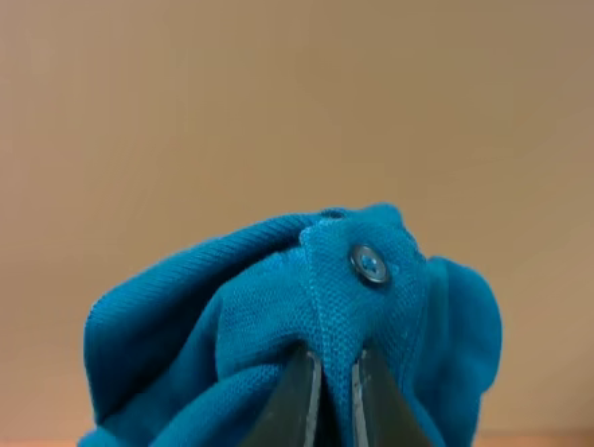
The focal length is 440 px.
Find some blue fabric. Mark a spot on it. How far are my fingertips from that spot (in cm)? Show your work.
Where the fingertips would meet: pixel (337, 360), depth ≈ 9.5 cm
Blue fabric: pixel (194, 330), depth ≈ 10.5 cm
Ahead = object depth − fingertip depth = 10.5 − 9.5 = 1.0 cm
Right of the fingertips ≈ -3.5 cm
Down from the fingertips ≈ -0.3 cm
Straight-line distance = √(ahead² + right² + down²) = √(1.0² + (-3.5)² + (-0.3)²) = 3.7 cm
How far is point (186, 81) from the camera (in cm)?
33.4
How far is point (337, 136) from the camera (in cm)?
38.0
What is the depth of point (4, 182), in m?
0.347
